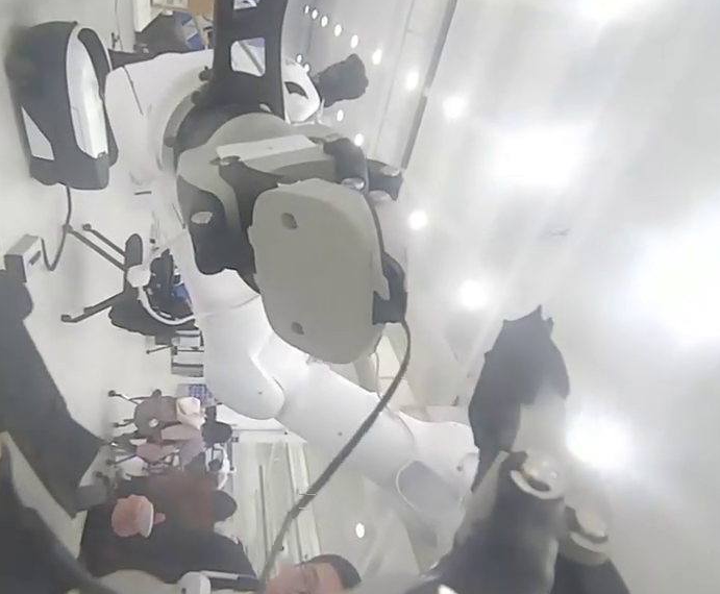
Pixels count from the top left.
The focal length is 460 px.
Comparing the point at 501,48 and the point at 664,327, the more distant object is the point at 501,48.
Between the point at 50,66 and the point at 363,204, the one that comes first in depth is the point at 363,204.
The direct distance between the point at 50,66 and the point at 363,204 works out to 221 centimetres.
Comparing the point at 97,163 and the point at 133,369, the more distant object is the point at 133,369.
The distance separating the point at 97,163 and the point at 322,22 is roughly 593 centimetres.
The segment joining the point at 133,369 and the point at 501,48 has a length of 513 centimetres.
